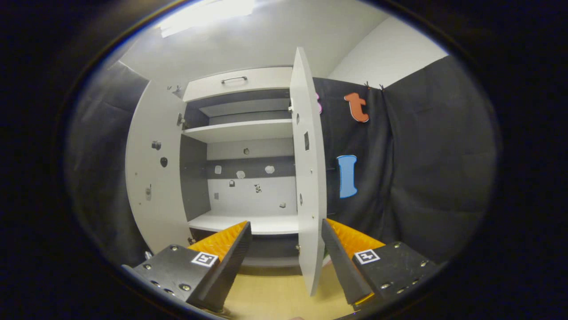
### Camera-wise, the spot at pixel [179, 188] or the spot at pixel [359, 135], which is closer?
spot at pixel [179, 188]

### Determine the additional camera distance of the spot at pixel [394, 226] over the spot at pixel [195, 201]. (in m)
0.237

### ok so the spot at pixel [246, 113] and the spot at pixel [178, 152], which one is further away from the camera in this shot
spot at pixel [246, 113]

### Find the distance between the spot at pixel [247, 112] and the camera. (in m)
0.758

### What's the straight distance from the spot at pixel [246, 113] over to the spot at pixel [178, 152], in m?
0.466

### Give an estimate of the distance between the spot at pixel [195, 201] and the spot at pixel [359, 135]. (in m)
1.102

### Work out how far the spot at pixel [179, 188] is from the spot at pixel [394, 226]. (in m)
1.445

